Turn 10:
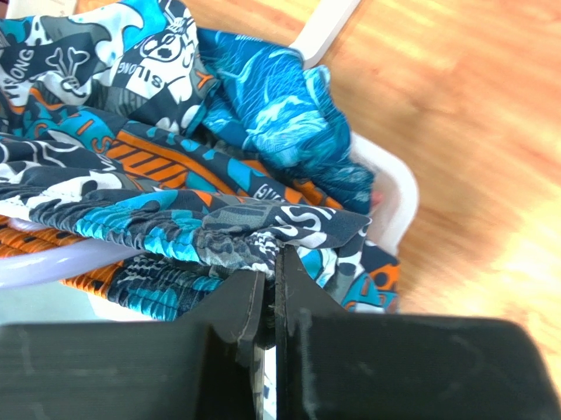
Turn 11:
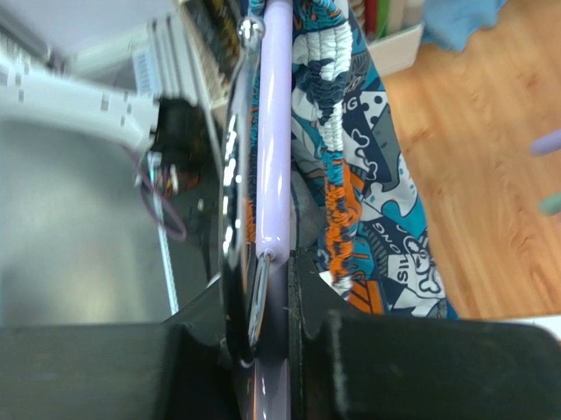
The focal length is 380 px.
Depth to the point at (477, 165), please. 0.561 meters
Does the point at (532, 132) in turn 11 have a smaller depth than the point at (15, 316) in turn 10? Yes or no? Yes
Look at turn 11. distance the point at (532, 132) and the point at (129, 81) 0.688 meters
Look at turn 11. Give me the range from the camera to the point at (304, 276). 0.106 meters
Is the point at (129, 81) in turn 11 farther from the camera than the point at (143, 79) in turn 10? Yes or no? Yes
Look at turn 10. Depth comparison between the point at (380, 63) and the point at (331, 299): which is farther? The point at (380, 63)
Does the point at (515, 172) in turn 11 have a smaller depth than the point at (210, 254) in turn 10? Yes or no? No
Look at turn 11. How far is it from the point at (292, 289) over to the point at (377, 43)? 0.529 meters
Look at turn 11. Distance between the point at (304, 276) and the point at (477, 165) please 0.543 meters
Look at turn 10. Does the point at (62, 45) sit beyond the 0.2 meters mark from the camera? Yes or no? Yes
